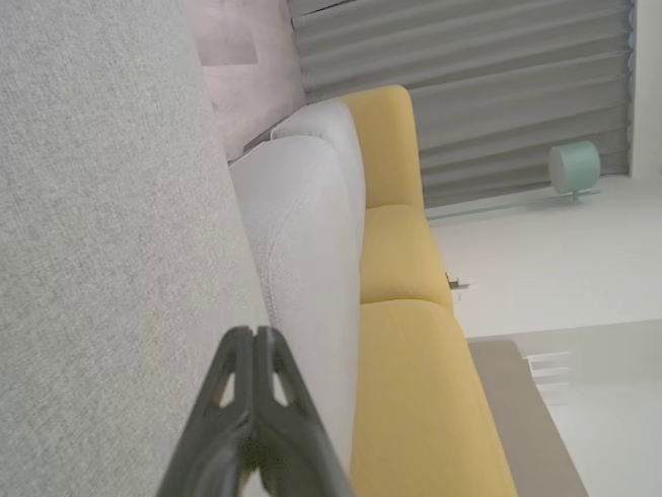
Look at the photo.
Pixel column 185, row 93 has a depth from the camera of 1 ft.
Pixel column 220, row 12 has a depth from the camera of 6 ft.
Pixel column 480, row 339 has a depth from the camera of 7 ft.
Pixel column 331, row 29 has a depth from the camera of 11 ft.
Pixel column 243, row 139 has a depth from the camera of 6 ft.
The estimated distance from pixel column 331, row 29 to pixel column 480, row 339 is 8 ft.
